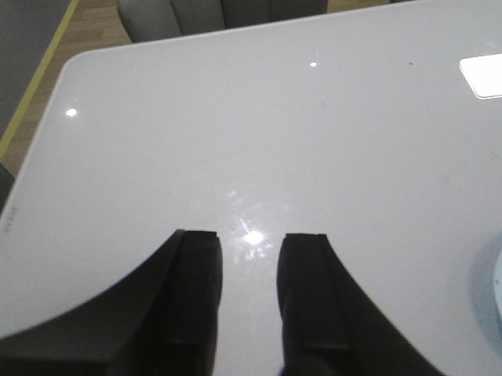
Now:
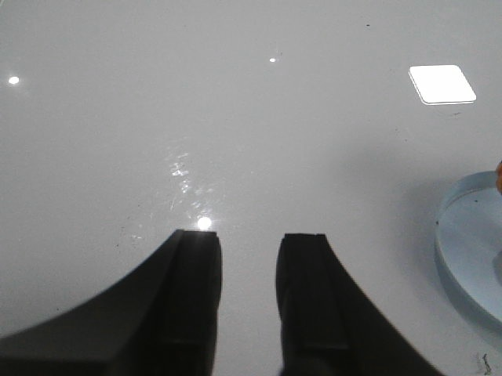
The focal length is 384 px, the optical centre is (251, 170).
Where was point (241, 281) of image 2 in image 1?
hidden
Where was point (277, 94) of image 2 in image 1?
[320, 148]
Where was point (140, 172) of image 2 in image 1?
hidden
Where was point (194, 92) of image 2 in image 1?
[240, 153]
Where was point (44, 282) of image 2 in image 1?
hidden
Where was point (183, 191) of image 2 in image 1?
[237, 260]
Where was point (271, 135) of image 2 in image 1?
[318, 193]
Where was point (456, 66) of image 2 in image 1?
out of view
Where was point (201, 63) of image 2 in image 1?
[244, 121]
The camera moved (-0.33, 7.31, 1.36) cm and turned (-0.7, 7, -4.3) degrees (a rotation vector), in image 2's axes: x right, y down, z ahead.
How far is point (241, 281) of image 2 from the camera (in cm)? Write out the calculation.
Match in image 1: hidden, so can't triangulate
Depth by eye ≈ 37.3 cm
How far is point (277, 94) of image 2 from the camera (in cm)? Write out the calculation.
Match in image 1: (320, 148)
Lens distortion: small
With the camera's turn undone = (320, 148) rotated by (0.7, -7, 4.3) degrees = (274, 147)
Shift in y = 147 − 94 = 53 px
Pixels from centre = 147 − 170 = -23 px
Depth = (focal length × move down − pixels from centre × move ahead) ÷ shift = (384 × 7.31 − (-23) × 1.36) ÷ 53 = (2807.04 − (-31.28)) ÷ 53 = 2838.32 ÷ 53 = 53.6 cm
